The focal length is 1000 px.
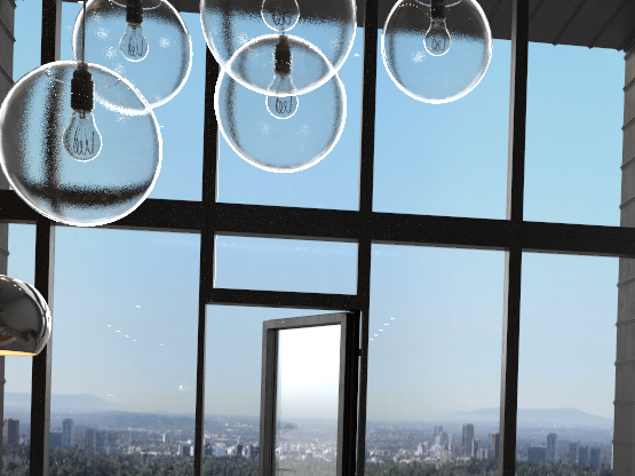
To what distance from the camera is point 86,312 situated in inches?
222

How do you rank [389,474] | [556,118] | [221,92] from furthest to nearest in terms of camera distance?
[556,118] → [389,474] → [221,92]

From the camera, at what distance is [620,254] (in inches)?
225

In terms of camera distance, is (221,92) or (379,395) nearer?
(221,92)

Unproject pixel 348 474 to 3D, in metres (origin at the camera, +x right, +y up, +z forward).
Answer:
(0.16, -1.31, 5.51)

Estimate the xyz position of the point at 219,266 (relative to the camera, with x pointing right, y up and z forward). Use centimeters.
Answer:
(-54, -16, 571)

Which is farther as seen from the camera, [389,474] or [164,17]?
[389,474]

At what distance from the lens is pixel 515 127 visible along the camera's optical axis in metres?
5.81

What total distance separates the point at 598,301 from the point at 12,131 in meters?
4.73

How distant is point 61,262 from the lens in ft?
18.7

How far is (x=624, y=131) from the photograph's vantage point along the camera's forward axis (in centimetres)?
595

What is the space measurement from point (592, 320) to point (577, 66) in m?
1.48

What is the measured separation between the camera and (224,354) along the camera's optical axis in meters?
23.0

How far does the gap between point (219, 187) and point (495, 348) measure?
179 centimetres

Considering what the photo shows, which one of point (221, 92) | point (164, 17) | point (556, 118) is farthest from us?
point (556, 118)

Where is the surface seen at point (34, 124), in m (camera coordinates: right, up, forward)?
(-0.39, 0.15, 1.50)

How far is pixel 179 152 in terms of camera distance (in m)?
5.82

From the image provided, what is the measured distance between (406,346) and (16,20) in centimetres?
273

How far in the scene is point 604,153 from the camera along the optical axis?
19.4 ft

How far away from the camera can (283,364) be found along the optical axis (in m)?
6.16

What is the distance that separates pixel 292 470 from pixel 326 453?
355 millimetres

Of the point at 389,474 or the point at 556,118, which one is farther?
the point at 556,118

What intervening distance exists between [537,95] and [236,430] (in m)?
17.7
